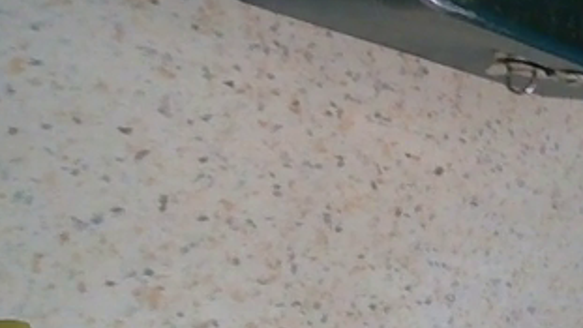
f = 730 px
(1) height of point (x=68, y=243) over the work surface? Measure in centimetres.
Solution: 0.0cm
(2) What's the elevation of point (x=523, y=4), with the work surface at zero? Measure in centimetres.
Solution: 7.5cm
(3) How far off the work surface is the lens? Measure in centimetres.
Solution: 17.4cm
